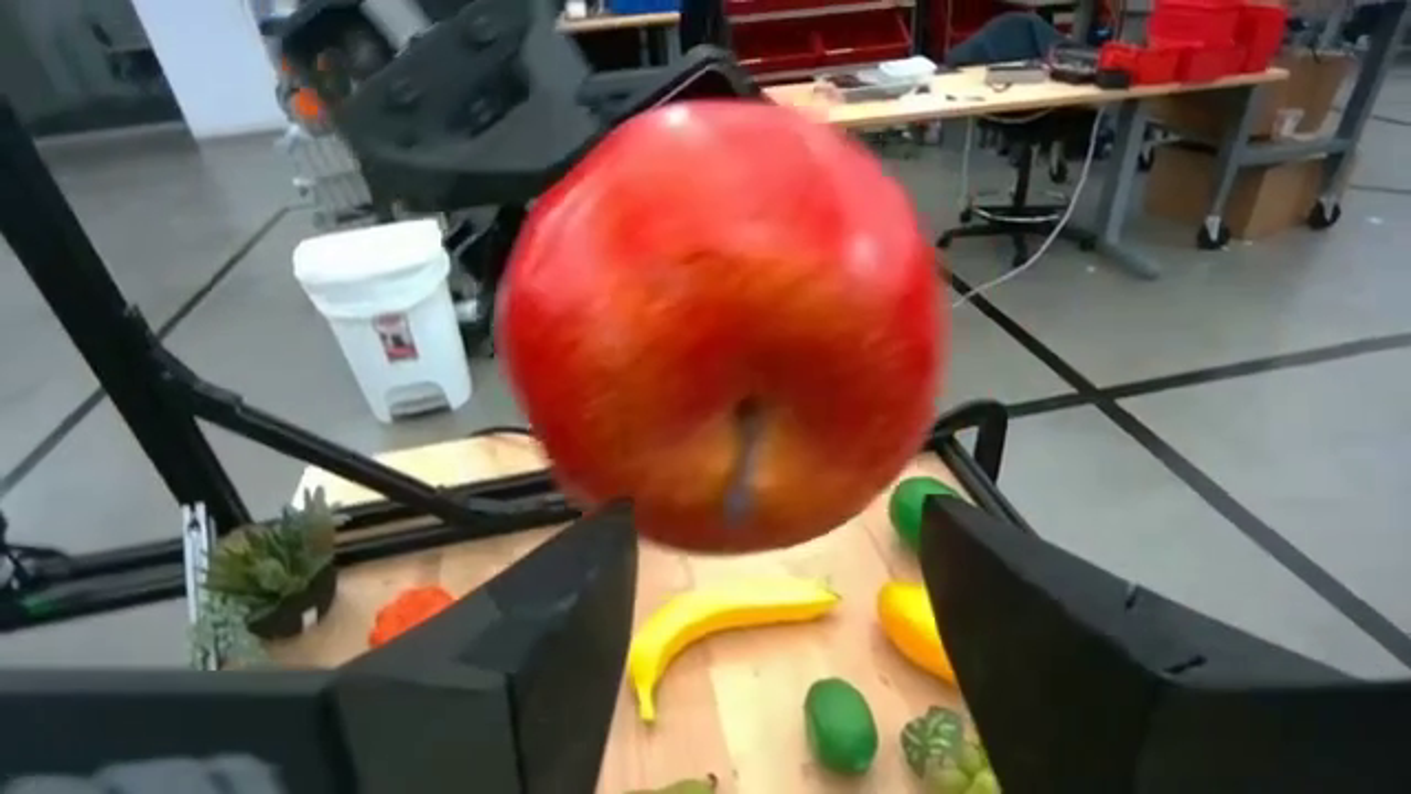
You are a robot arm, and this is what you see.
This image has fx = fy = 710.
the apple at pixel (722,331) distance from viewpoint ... 107 mm
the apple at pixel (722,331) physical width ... 73 mm
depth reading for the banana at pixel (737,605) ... 600 mm
